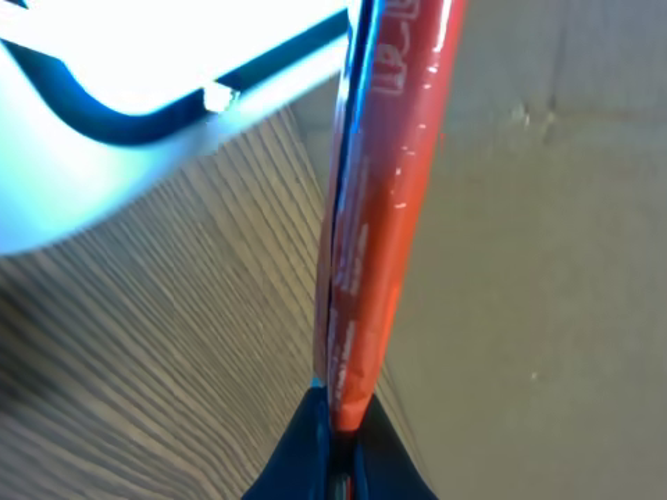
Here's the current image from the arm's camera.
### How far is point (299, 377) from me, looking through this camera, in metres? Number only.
0.250

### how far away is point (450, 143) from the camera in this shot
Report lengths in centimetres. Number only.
21.1

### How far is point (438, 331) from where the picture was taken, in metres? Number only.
0.310

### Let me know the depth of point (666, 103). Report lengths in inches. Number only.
6.3

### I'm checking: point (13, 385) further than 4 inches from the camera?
Yes

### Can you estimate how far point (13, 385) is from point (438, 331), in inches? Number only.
9.6

